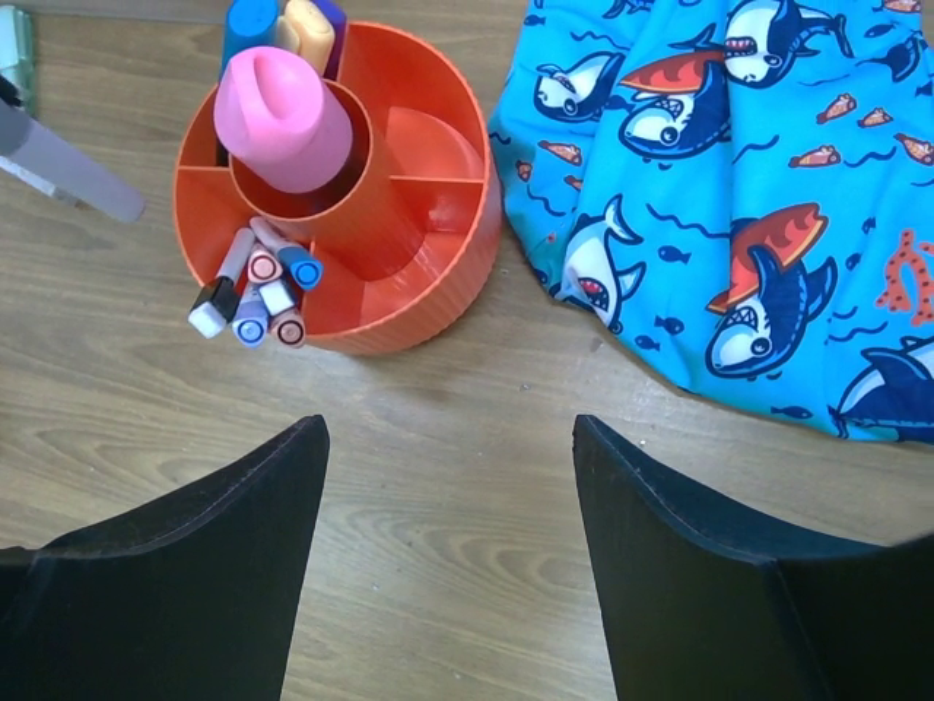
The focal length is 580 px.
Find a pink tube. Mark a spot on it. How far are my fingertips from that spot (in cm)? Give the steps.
Where the fingertips would meet: pixel (447, 429), depth ≈ 14.9 cm
Pink tube: pixel (280, 120), depth ≈ 19.1 cm
Forward = object depth − fingertip depth = 19.1 − 14.9 = 4.2 cm
Right of the fingertips ≈ -5.8 cm
Down from the fingertips ≈ -9.8 cm
Total distance = √(forward² + right² + down²) = √(4.2² + (-5.8)² + (-9.8)²) = 12.1 cm
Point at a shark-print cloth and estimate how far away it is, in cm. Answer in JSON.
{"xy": [715, 164], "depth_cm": 29.0}
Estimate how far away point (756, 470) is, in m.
0.30
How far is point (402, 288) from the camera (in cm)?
31.6
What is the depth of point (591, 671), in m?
0.30
